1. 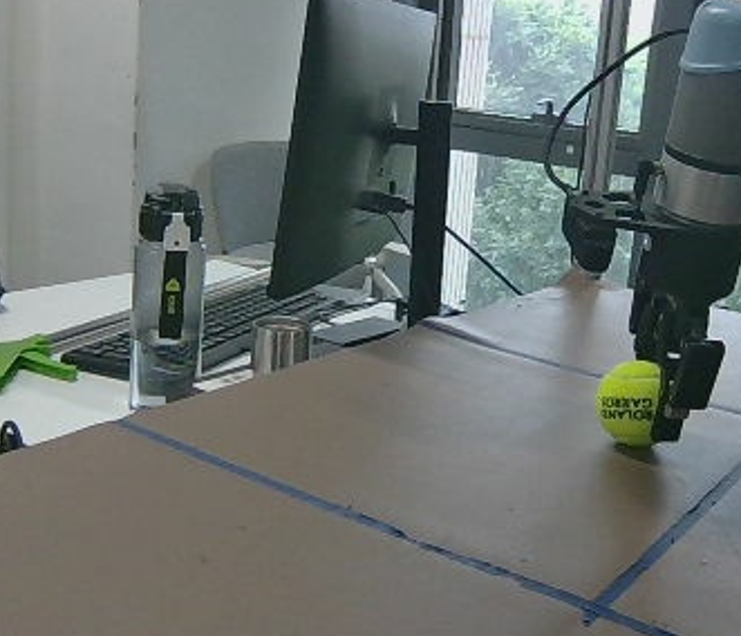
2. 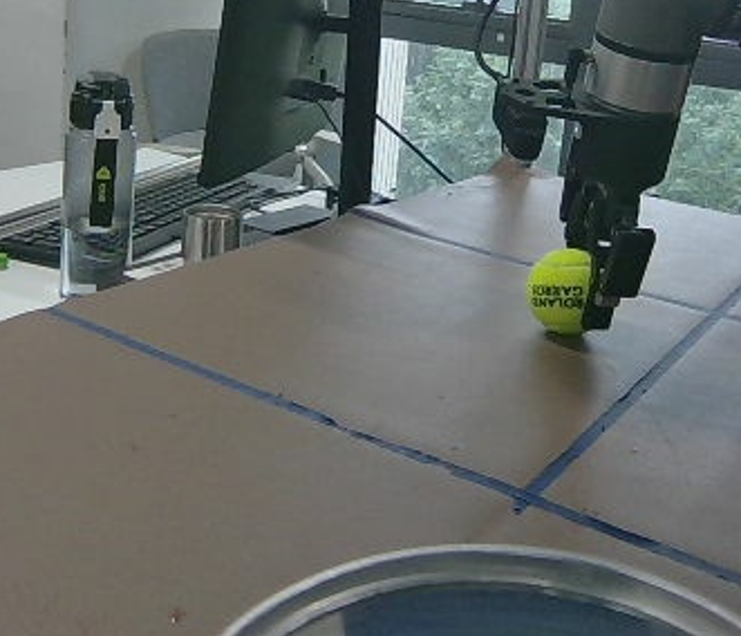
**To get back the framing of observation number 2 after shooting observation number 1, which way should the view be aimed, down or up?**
down

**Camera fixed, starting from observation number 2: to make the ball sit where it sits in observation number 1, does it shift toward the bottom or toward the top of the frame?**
toward the bottom

